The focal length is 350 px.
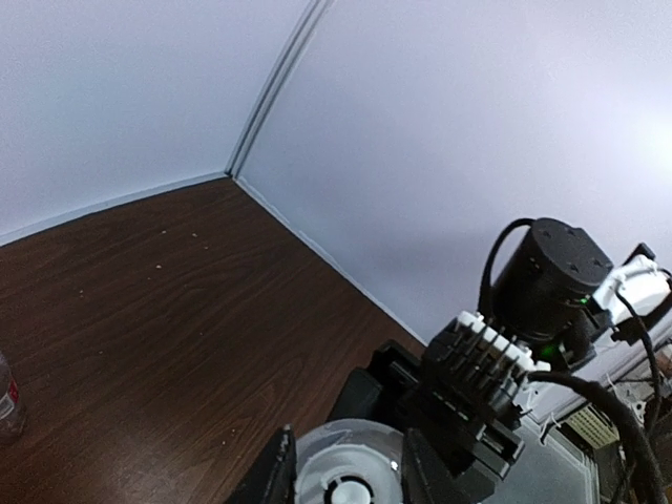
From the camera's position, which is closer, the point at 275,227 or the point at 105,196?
the point at 105,196

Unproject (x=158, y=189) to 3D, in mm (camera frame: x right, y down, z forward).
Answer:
(-379, -148, 637)

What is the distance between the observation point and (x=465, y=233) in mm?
676

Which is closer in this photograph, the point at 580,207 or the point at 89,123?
the point at 89,123

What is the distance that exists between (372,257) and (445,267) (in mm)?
164

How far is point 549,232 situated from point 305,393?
0.415 metres

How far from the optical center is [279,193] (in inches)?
32.61

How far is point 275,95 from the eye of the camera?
73.9cm

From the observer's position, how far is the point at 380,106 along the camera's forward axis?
2.170ft

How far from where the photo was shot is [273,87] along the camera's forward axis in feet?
2.374

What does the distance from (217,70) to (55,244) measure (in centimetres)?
42.2

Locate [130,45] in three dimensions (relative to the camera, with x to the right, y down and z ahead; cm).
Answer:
(-31.0, -31.3, 37.9)

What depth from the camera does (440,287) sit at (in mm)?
737

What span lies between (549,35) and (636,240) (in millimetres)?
424

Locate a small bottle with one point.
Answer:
[6,394]

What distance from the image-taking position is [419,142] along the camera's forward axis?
0.655 m

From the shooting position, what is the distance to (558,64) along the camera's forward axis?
49.3 centimetres

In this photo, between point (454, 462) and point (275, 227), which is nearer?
point (454, 462)
